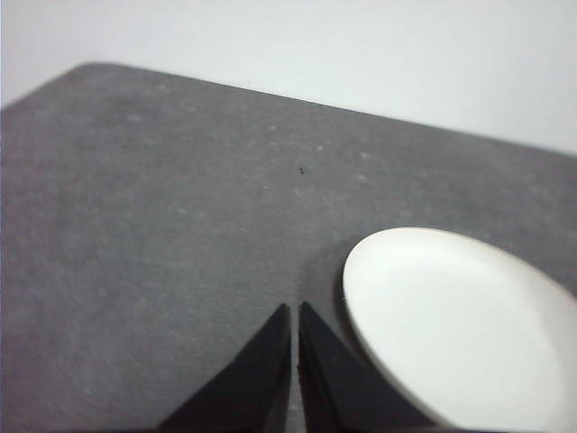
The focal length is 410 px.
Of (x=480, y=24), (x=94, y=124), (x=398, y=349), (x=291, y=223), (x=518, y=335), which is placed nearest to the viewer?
(x=398, y=349)

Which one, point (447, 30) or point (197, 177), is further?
point (447, 30)

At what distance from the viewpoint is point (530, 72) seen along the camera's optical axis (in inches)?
27.30

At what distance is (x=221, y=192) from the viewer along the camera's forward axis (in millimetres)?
401

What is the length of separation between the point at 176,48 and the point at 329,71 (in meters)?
0.25

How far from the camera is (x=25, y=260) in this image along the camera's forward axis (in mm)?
276

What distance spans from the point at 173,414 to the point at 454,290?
12.47 inches

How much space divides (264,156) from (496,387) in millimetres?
333

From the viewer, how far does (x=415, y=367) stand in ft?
0.88

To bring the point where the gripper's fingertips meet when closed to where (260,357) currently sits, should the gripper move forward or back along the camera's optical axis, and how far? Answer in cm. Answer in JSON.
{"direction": "back", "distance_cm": 3.4}

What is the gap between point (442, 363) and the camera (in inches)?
10.87

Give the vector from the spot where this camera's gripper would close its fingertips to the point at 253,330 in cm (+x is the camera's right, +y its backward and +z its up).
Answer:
(-2.8, -14.5, -4.5)

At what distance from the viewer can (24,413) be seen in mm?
195

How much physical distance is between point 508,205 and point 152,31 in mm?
573

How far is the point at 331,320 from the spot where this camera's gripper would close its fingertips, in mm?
177

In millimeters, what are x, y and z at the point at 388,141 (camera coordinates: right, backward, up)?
(142, -628, 117)

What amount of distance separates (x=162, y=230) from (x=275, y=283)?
103 millimetres

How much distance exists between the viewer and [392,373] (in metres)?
0.25

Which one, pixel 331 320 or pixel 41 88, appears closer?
pixel 331 320

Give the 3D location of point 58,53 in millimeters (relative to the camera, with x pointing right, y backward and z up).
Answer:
(-369, -640, 255)

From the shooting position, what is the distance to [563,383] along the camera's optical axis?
0.930 feet

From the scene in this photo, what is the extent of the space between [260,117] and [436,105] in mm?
327

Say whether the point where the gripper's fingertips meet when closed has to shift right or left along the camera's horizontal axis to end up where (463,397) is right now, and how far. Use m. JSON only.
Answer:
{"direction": "right", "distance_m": 0.104}

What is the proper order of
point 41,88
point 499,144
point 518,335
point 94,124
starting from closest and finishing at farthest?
point 518,335
point 94,124
point 41,88
point 499,144

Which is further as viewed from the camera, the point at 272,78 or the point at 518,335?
the point at 272,78

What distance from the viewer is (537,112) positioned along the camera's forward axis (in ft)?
2.41

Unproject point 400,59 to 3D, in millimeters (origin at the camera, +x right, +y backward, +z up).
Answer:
(173, -674, 258)
